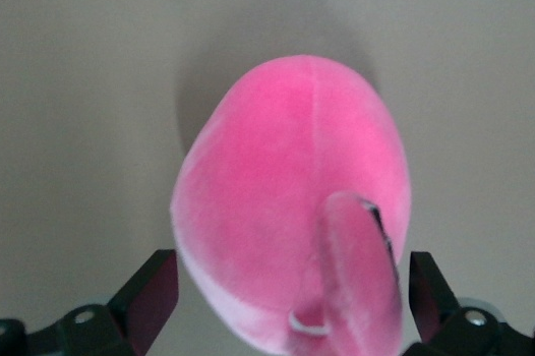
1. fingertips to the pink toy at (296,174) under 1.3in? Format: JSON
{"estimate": false}
